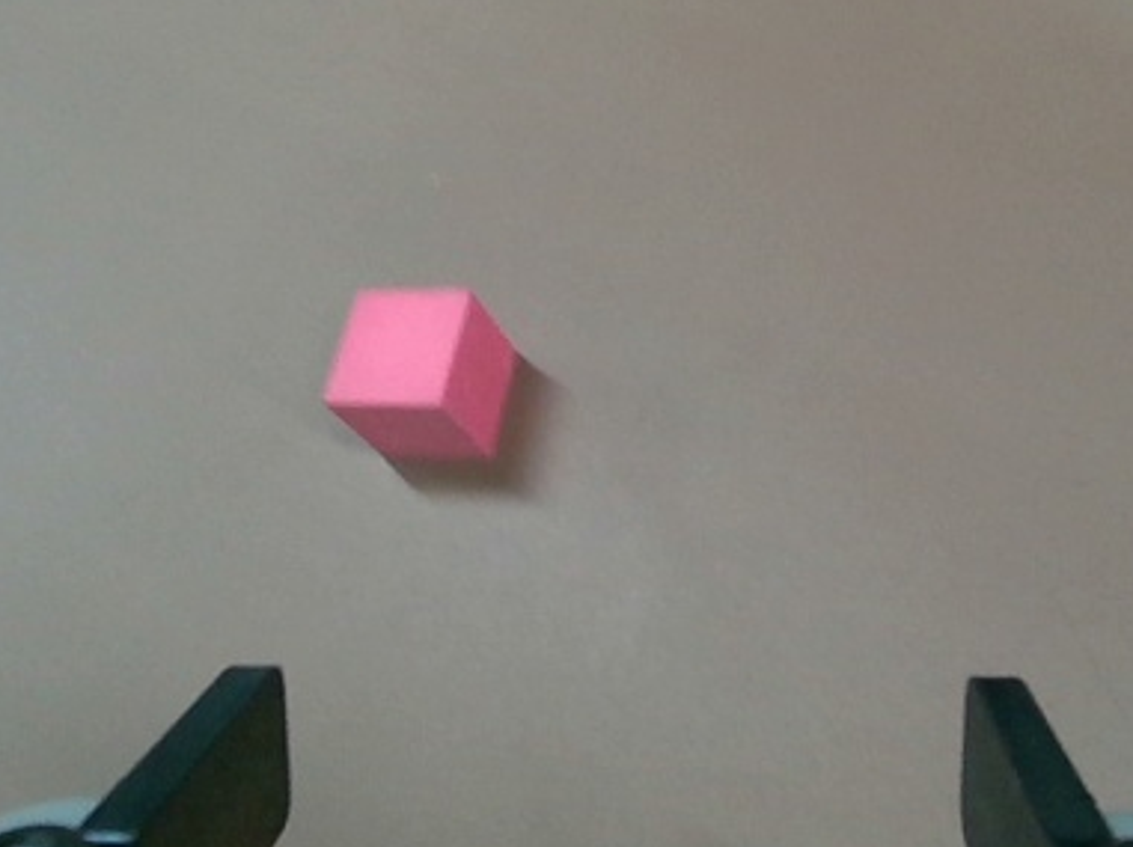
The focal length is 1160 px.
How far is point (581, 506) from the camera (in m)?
0.525
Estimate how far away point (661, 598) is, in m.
0.493
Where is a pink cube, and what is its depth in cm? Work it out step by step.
Location: (423, 367)
Opposite edges: (331, 374), (512, 374)
Span in the image = 512 - 331 = 181 px
Physical span: about 8.4 cm
Distance = focal length * physical span / span in the image = 1160 * 8.4 / 181 = 53.8 cm
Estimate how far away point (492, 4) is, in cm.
71.1
